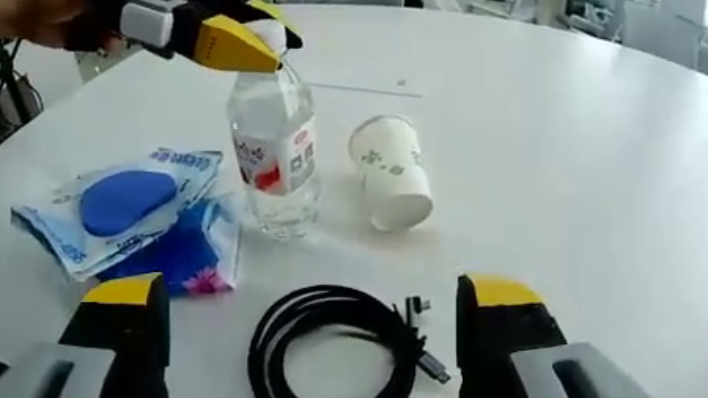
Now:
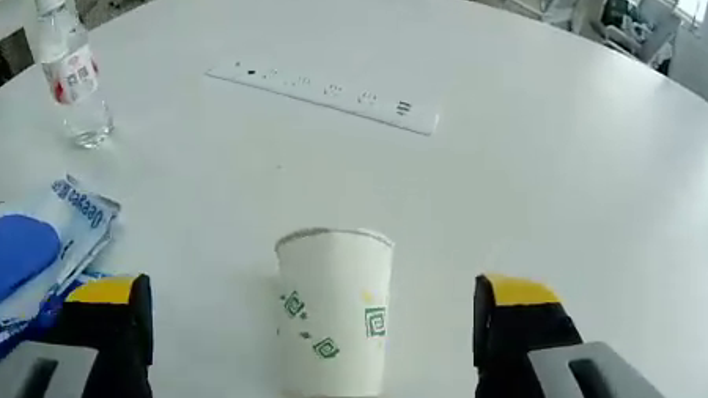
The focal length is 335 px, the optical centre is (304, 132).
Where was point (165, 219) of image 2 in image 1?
hidden
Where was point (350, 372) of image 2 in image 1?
[415, 180]
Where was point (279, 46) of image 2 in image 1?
[297, 56]
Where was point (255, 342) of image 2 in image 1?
[344, 212]
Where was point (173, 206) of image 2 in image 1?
hidden
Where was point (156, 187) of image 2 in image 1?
hidden
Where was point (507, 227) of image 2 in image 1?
[486, 138]
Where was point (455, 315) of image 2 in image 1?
[465, 183]
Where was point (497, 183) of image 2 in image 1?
[475, 117]
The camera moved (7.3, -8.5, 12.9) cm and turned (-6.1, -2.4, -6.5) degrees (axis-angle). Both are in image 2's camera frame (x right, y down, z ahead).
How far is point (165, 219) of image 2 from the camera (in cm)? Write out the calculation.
Match in image 1: hidden, so can't triangulate
Depth by eye ≈ 25.2 cm
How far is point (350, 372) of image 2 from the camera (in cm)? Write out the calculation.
Match in image 1: (415, 180)
Lens distortion: too large to triangulate
Depth by eye ≈ 11.9 cm
